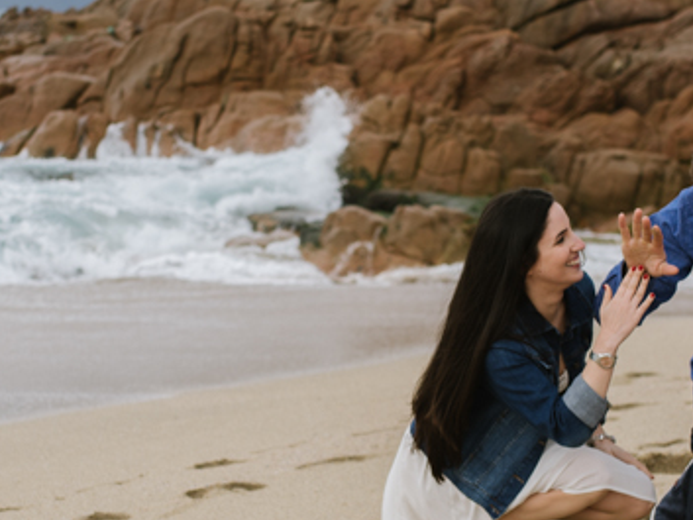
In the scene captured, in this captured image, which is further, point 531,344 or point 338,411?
point 338,411

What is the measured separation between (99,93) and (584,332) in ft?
62.5

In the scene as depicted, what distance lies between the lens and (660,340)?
7671mm

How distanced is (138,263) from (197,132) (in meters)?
7.56

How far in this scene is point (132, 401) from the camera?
266 inches

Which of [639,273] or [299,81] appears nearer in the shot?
[639,273]

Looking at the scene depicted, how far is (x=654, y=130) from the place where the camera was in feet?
62.7

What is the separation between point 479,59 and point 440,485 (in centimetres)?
1730

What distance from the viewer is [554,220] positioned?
3.10 meters

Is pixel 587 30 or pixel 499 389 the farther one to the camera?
pixel 587 30

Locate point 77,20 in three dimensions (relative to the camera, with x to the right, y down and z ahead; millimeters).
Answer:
(-7227, -6410, 33477)

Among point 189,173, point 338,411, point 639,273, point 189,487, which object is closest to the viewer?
point 639,273

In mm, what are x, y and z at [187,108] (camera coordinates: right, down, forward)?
(-2663, -2519, 20751)

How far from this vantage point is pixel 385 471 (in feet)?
15.7

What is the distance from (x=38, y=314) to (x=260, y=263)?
3814 millimetres

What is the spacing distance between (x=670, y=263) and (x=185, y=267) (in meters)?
10.0

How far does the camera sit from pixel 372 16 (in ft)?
72.6

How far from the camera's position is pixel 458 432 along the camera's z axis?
321 cm

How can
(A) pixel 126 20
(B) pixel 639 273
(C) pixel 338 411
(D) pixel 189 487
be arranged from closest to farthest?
1. (B) pixel 639 273
2. (D) pixel 189 487
3. (C) pixel 338 411
4. (A) pixel 126 20

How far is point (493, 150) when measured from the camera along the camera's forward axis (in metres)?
17.4

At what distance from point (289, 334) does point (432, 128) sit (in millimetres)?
8548

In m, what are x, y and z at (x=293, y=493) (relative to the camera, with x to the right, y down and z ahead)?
(-0.20, 0.86, 4.47)

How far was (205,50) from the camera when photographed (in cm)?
2111
